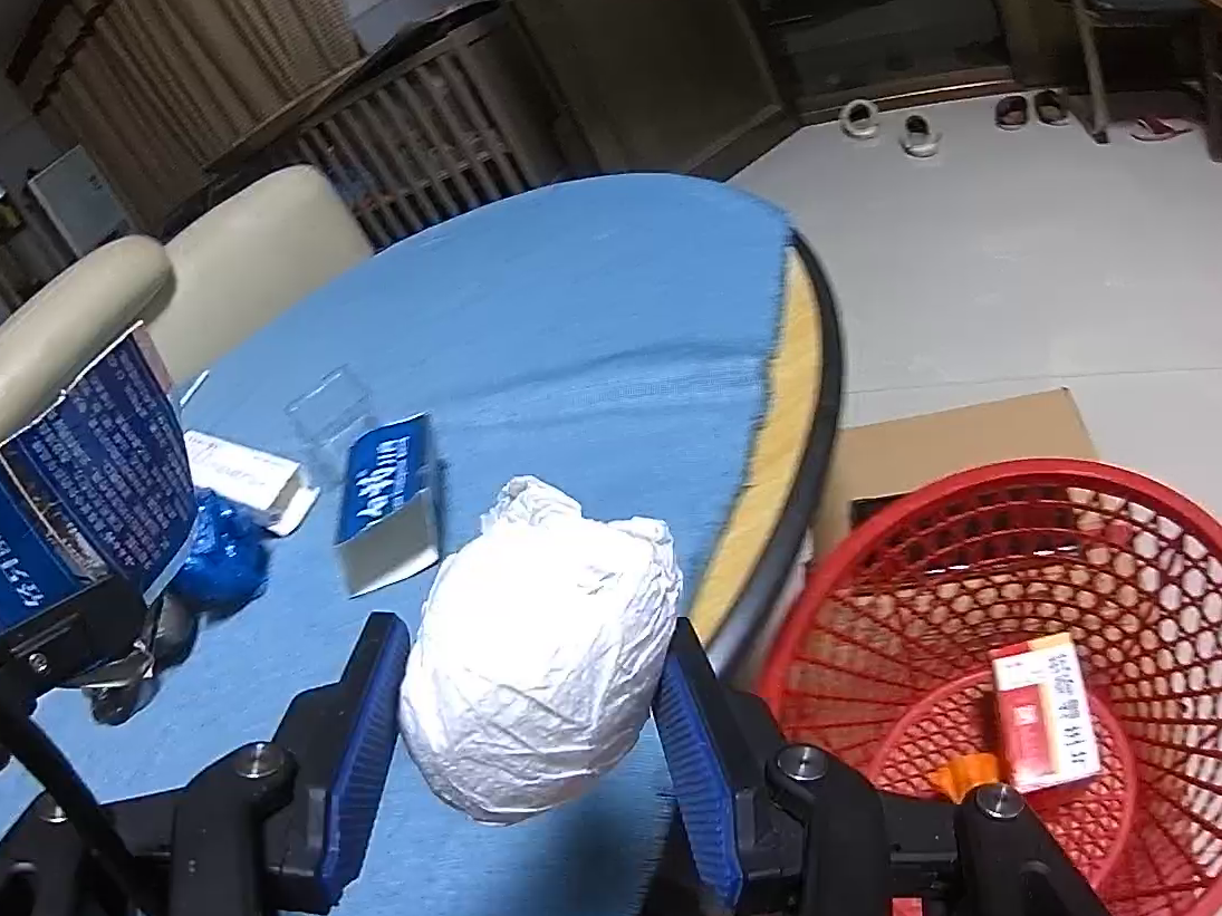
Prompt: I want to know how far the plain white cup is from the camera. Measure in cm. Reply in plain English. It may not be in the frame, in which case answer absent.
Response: absent

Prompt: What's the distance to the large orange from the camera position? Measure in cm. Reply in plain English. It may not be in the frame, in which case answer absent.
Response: absent

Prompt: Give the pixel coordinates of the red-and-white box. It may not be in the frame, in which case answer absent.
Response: [1047, 711]

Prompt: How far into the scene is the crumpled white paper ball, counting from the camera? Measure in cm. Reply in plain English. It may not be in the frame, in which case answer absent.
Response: Roughly 10.0 centimetres from the viewpoint.

